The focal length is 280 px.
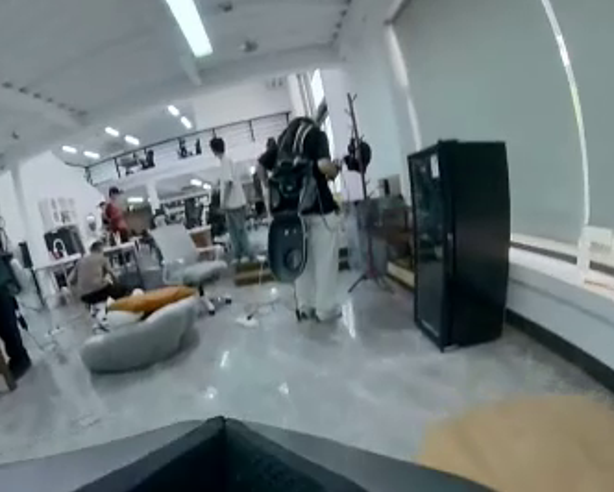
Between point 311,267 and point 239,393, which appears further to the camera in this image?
point 311,267

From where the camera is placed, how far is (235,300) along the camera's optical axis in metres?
2.74

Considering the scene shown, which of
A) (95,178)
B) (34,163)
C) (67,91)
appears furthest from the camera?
(95,178)

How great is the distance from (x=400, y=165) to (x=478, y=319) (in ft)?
6.07

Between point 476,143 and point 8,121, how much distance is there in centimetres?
470.6

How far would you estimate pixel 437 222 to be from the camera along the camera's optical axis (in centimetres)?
146.9

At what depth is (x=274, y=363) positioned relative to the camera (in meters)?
1.51

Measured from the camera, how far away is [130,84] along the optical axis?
295.0cm

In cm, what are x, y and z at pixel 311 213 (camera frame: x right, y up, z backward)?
(3.3, 21.3, -188.0)

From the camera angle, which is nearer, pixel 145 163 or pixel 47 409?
pixel 47 409

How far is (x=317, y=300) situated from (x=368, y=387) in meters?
0.87

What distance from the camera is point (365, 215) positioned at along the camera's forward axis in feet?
8.66

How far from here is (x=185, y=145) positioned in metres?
4.88

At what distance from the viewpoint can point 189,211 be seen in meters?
4.85

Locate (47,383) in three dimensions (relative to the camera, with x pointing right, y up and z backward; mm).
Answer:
(-1758, -931, -1234)

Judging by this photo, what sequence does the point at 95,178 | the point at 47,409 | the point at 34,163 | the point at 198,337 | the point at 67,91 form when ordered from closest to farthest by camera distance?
the point at 47,409, the point at 198,337, the point at 67,91, the point at 34,163, the point at 95,178

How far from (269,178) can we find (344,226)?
5.473 feet

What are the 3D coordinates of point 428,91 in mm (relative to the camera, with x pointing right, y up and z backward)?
(1125, 1379, -2433)

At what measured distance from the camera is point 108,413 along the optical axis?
3.389 feet

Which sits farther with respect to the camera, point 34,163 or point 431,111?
point 34,163

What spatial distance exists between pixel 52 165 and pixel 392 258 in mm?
5797

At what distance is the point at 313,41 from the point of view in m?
3.36

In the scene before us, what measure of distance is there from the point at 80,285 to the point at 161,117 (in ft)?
12.09
